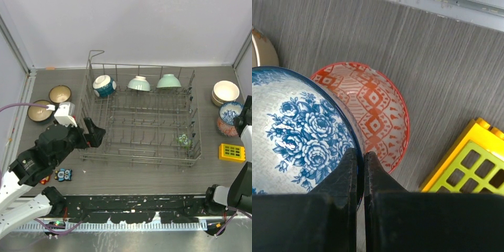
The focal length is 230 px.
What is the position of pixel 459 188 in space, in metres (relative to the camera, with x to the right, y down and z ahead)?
(0.074, 0.057, 0.209)

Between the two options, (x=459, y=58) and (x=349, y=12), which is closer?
(x=459, y=58)

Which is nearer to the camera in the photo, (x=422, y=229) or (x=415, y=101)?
(x=422, y=229)

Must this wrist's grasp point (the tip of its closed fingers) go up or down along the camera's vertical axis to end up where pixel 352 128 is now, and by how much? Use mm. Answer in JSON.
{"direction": "up", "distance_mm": 18}

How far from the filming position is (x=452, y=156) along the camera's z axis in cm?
20.9

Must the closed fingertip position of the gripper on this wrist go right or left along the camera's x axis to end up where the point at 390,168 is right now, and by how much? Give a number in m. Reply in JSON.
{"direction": "right", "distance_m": 0.021}

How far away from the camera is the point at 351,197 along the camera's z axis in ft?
0.242

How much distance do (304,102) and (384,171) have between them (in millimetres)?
92

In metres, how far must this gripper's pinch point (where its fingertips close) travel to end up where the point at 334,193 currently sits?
0.069

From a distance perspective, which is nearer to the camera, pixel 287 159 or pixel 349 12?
pixel 287 159

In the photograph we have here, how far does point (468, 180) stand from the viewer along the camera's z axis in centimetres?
20.8

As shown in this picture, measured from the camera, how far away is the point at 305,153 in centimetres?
18.3

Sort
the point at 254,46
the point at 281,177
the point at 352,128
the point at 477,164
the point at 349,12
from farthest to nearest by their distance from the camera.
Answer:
1. the point at 349,12
2. the point at 254,46
3. the point at 477,164
4. the point at 281,177
5. the point at 352,128

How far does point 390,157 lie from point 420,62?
10.5 cm

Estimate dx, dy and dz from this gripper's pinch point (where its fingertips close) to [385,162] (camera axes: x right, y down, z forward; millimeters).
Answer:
(17, 12, 49)

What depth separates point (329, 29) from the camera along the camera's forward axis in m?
0.260

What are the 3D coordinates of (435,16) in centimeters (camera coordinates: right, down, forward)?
(5.6, -10.8, 22.6)

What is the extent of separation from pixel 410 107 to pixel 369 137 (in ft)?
0.253

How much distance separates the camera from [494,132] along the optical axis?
0.204 metres

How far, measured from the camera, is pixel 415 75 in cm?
24.0

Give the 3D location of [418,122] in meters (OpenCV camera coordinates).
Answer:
(0.043, -0.004, 0.246)

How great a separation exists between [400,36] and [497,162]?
15.3 centimetres

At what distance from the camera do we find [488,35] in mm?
216

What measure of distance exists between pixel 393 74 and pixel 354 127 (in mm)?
134

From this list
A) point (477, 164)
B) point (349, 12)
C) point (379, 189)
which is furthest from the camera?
point (349, 12)

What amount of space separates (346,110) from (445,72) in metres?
0.138

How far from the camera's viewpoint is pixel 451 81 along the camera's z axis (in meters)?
0.230
